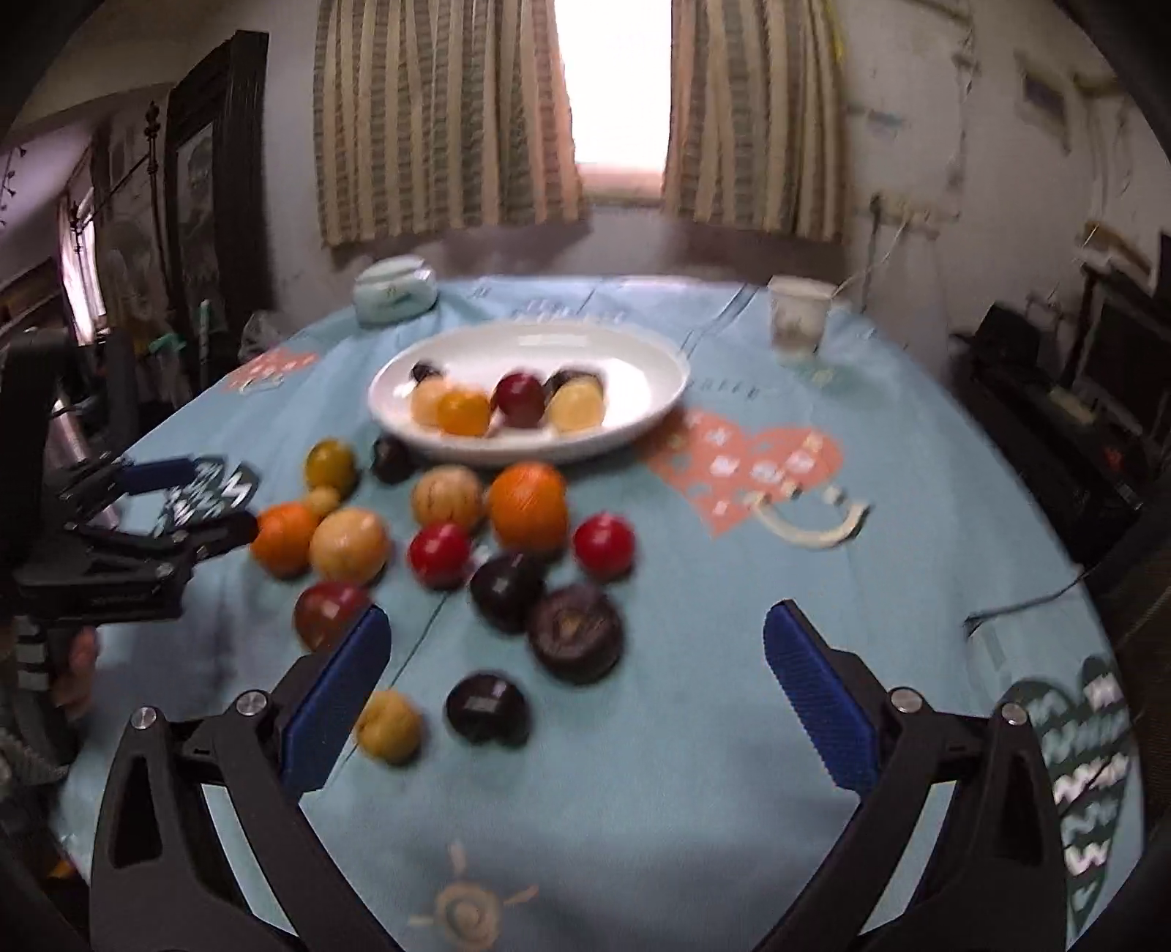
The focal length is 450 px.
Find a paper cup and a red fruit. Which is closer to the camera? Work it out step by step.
Paper cup: pixel (798, 302), depth ≈ 39.4 cm
Red fruit: pixel (604, 540), depth ≈ 20.4 cm
Compare the depths: 20.4 < 39.4
Closer: red fruit
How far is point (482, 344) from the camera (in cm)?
43.7
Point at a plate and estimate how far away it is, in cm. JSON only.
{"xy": [644, 371], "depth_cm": 38.5}
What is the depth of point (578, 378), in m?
0.33
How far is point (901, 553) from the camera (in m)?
0.20
